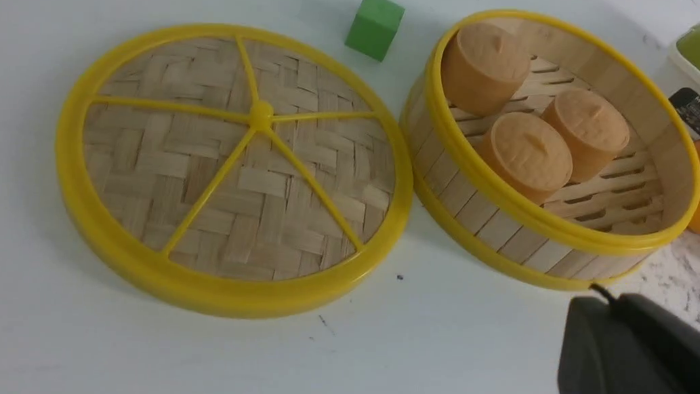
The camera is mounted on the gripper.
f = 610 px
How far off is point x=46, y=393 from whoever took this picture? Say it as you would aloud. two hundred ninety-seven millimetres
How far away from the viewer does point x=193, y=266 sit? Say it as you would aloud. three hundred thirty-six millimetres
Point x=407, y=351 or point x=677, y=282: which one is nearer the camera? point x=407, y=351
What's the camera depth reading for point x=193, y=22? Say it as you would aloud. four hundred seventy-one millimetres
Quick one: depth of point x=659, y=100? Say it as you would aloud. four hundred ninety-one millimetres
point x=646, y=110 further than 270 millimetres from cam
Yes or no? yes
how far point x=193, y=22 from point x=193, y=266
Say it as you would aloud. two hundred twenty-one millimetres
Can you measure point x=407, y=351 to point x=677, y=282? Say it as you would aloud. two hundred forty-five millimetres
